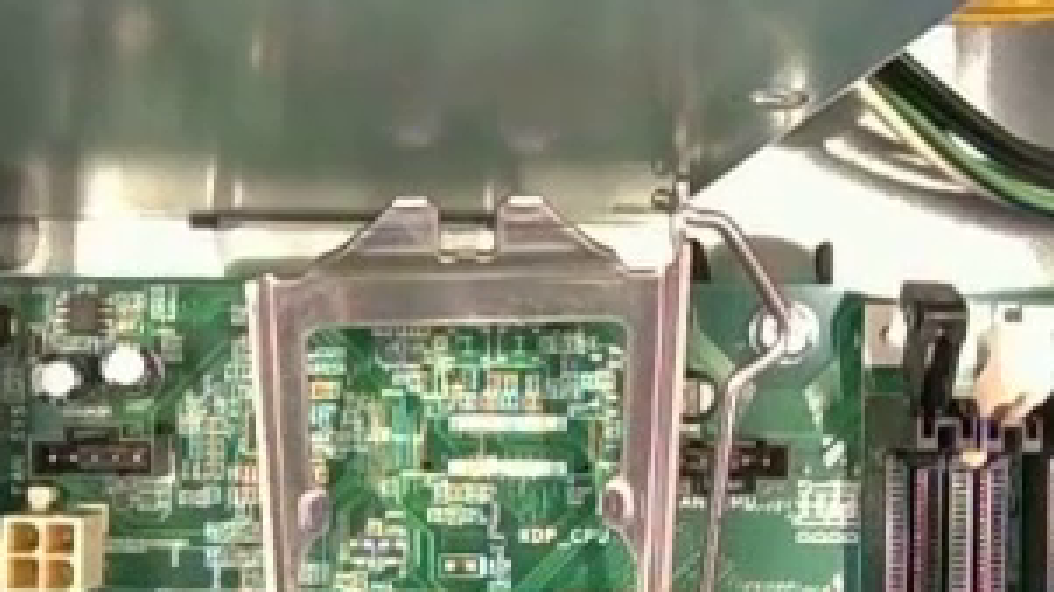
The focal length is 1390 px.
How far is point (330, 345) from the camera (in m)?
0.177
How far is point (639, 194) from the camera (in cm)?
15.9
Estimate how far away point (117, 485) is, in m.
0.178
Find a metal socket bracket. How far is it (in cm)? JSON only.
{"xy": [404, 274], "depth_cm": 15.0}
